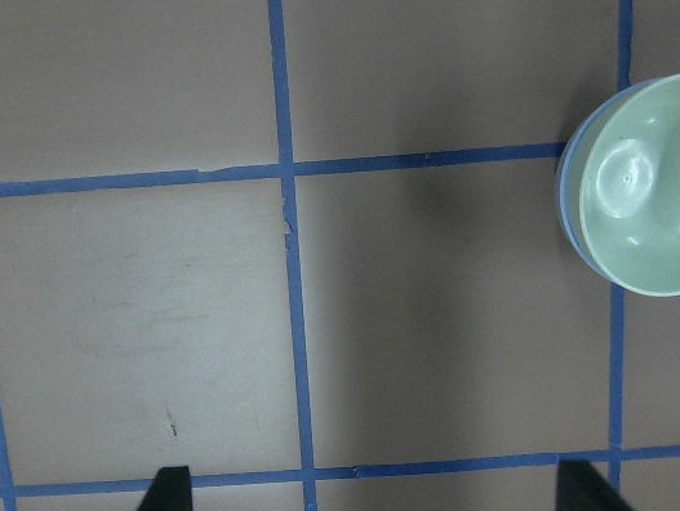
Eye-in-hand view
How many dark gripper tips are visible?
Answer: Two
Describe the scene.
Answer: A pale surface is divided into large squares by strips of blue tape. At the right edge, a light green bowl sits nested in a blue one, partly out of frame. Two dark gripper tips poke in at the bottom.
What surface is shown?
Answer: It's a plain, pale greyish surface marked into a grid with blue tape.
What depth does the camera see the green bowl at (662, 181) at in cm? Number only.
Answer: 43.3
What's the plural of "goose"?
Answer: Geese
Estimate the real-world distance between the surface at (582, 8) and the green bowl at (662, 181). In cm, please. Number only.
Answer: 13.4
